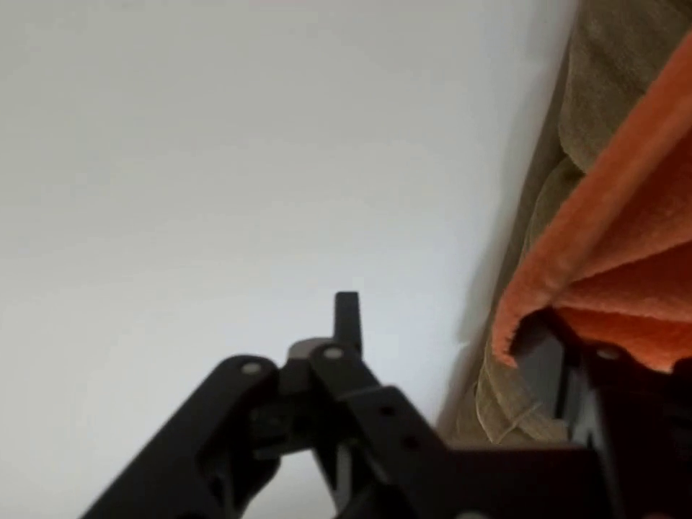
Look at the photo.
camera-to-spot at pixel (483, 101) distance - 470 millimeters
deeper object, the spot at pixel (525, 491) vs the white wall located at (156, 180) - the white wall located at (156, 180)
depth order the spot at pixel (68, 398) vs the spot at pixel (48, 181) - farther - the spot at pixel (68, 398)
nearest pick (the spot at pixel (494, 60), the spot at pixel (636, 49)) - the spot at pixel (636, 49)
camera-to-spot at pixel (322, 52) distance - 409 millimeters
spatial distance the white wall located at (156, 180) to the spot at pixel (322, 52) - 172 millimeters
dist the spot at pixel (636, 49) to the spot at pixel (48, 181) - 419 millimeters
